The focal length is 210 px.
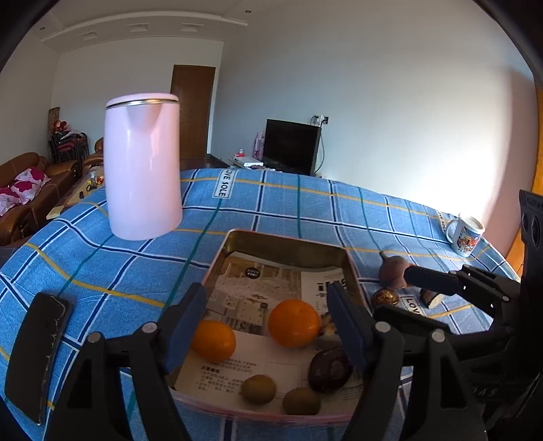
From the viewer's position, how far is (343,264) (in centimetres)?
24.0

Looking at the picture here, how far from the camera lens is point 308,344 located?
0.171 meters

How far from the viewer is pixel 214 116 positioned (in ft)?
12.181

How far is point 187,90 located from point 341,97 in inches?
131.17

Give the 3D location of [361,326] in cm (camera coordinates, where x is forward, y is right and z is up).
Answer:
(7.3, 4.0, -3.9)

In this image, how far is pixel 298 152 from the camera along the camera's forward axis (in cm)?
168.7

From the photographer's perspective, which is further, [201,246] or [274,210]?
[274,210]

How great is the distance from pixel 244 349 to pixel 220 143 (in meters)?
4.001

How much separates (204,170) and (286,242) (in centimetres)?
28.4

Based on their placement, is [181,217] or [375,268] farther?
[181,217]

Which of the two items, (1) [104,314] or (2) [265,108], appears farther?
(2) [265,108]

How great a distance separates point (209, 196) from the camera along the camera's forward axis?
0.401m

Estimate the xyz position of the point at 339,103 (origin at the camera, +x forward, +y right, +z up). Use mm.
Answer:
(1388, 604, 1052)

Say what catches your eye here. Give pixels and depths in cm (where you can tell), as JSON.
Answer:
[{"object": "dark fruit", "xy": [330, 370], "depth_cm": 12.8}, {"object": "black phone", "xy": [36, 353]}, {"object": "pink metal tray", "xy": [238, 239], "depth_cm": 26.0}, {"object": "tall pink kettle", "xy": [142, 166], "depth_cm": 23.6}, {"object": "printed mug", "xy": [466, 234]}]

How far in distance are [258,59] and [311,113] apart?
57.25 inches

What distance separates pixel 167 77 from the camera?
280.3 centimetres

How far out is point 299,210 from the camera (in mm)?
405

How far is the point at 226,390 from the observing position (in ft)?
0.407
